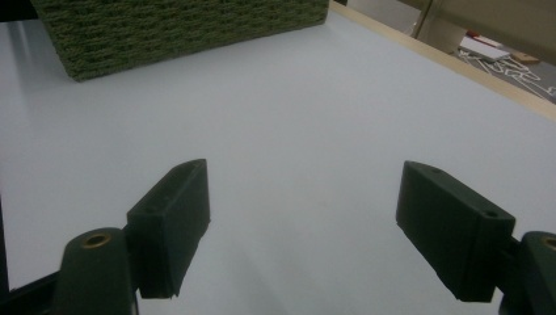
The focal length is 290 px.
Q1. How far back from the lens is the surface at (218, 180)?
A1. Around 230 millimeters.

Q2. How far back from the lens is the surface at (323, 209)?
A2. Around 219 millimeters.

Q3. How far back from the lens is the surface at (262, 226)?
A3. Around 205 millimeters.

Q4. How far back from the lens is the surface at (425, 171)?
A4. Around 91 millimeters.

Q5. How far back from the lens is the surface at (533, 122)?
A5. Around 324 millimeters.

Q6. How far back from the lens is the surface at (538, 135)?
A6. Around 306 millimeters.

